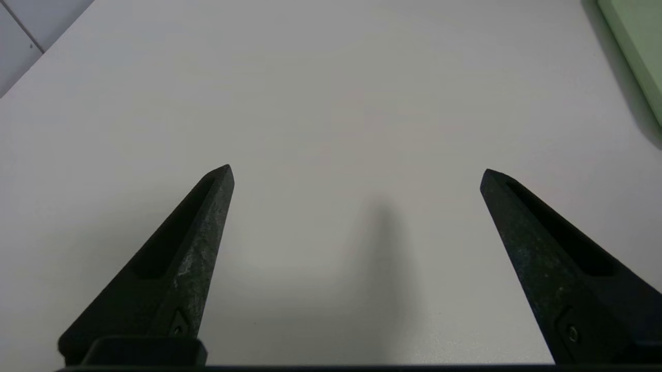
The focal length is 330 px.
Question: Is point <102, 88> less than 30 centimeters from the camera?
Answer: Yes

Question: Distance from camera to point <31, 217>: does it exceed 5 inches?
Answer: Yes

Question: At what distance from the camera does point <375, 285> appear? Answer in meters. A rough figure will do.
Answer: 0.16 meters

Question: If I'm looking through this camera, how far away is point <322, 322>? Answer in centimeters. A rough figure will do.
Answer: 15 centimeters

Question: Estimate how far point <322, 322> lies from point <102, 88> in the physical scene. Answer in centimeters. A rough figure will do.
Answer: 21 centimeters

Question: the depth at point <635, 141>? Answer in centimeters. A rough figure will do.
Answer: 22 centimeters

